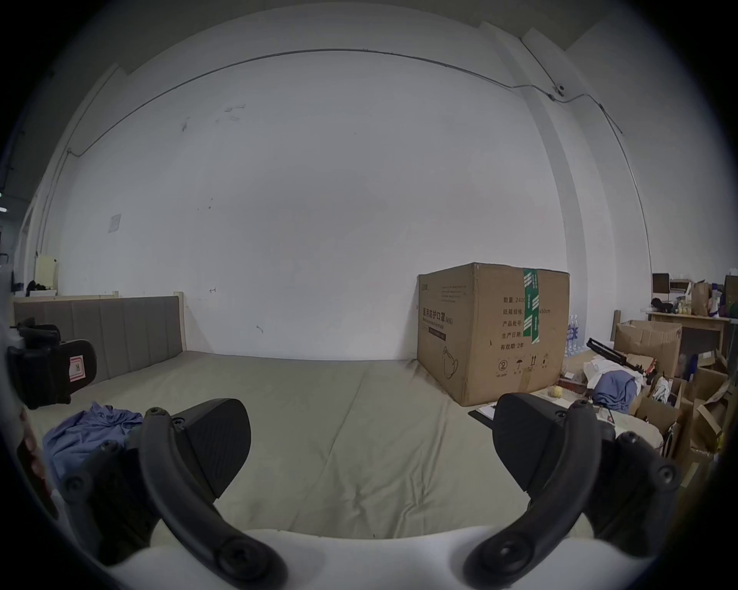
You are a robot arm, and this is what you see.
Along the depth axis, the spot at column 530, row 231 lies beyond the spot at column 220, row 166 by 22 centimeters.
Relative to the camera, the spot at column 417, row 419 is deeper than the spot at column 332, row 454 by 17 centimeters.
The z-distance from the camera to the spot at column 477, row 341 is 65 centimeters.
